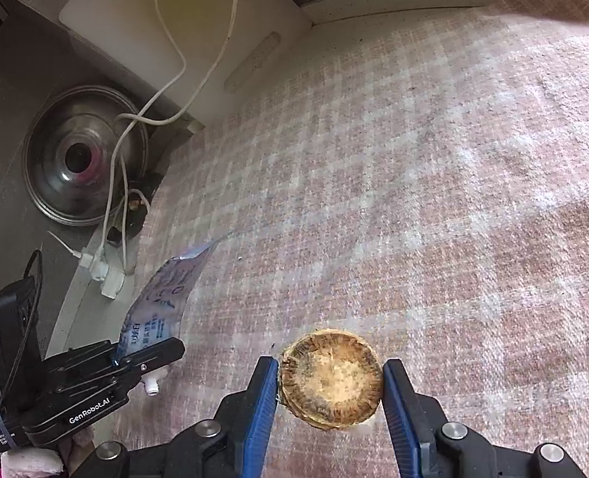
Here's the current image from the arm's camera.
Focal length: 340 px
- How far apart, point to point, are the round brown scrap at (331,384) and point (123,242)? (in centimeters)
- 58cm
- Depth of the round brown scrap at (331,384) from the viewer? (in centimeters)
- 11cm
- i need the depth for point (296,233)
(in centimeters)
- 28cm
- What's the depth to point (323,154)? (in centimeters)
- 31cm
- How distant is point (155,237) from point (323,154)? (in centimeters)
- 30cm
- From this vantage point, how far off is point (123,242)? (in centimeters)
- 58cm
